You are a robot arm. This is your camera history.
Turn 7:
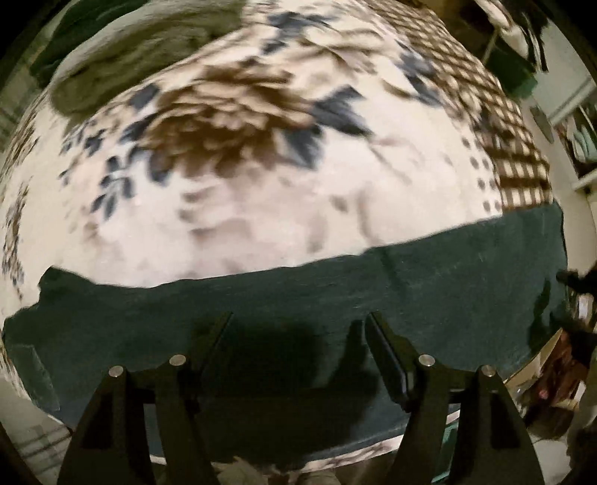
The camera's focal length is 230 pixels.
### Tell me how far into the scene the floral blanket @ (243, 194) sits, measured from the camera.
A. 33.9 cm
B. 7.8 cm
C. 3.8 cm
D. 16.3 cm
D

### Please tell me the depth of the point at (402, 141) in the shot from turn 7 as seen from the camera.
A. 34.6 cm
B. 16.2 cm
B

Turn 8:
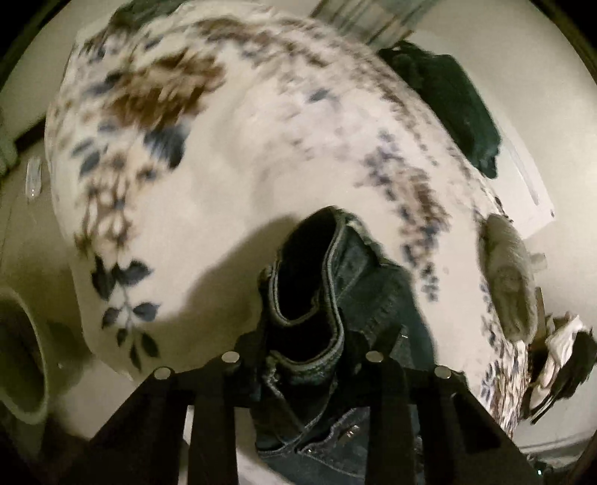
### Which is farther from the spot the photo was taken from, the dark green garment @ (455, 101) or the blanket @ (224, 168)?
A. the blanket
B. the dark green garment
B

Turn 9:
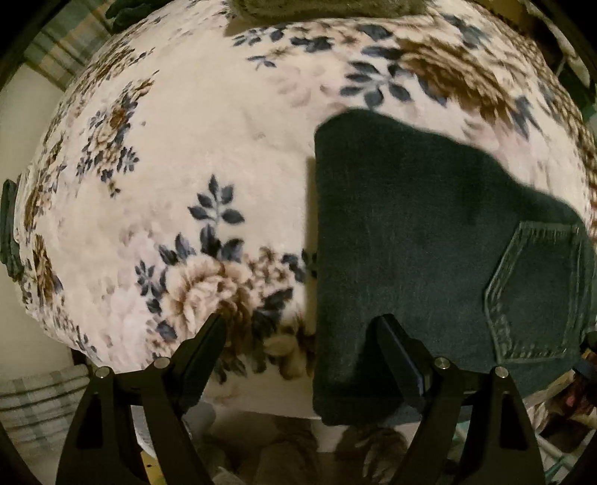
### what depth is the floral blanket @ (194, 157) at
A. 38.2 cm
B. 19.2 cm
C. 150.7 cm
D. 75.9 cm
B

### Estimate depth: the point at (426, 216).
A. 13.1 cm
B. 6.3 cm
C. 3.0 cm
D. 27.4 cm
A

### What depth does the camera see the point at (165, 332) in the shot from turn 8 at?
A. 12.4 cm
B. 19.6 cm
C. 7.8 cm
A

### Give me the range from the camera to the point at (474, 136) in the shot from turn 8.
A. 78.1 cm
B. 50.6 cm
A

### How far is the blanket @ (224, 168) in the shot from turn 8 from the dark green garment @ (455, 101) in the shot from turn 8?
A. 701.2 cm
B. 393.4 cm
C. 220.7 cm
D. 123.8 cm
D

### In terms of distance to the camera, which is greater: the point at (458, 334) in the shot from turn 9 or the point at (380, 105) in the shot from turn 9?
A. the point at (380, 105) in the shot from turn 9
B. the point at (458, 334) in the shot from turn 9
A

